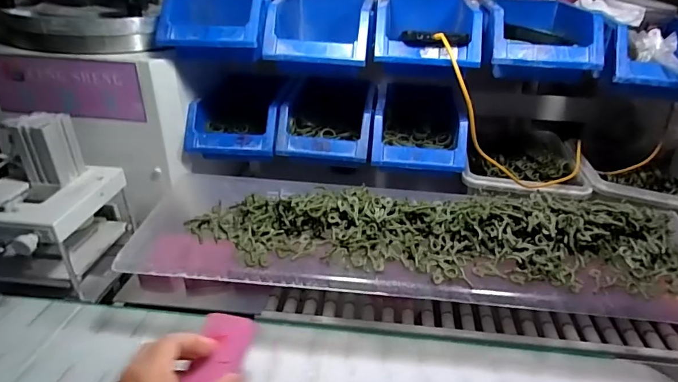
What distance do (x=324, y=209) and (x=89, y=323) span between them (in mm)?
282

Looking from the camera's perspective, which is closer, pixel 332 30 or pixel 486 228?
pixel 486 228

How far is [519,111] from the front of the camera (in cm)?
66.9

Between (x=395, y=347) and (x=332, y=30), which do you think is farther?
(x=332, y=30)

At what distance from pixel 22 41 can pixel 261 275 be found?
1.408 feet

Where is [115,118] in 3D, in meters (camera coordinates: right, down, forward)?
(-0.284, -0.094, 0.564)

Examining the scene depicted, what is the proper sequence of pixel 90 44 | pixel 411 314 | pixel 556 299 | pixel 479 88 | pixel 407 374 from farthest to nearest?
pixel 479 88, pixel 90 44, pixel 411 314, pixel 407 374, pixel 556 299

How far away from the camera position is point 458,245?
439mm

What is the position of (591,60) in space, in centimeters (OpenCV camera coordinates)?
(27.9, -14.4, 45.1)

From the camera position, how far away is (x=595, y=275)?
0.414 m

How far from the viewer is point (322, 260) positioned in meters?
0.435

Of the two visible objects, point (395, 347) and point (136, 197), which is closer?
point (395, 347)

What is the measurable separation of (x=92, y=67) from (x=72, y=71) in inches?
0.99

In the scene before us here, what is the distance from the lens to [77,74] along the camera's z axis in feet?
1.769

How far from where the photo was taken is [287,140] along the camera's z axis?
22.23 inches

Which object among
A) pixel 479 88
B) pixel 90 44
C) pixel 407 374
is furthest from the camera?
pixel 479 88

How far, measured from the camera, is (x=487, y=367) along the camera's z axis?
433mm

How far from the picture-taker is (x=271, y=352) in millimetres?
453

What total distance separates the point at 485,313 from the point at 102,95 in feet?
1.777

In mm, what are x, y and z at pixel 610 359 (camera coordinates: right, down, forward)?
(286, 176, 445)

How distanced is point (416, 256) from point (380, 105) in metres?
0.239

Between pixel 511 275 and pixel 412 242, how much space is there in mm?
101

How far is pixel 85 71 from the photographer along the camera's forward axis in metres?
0.537
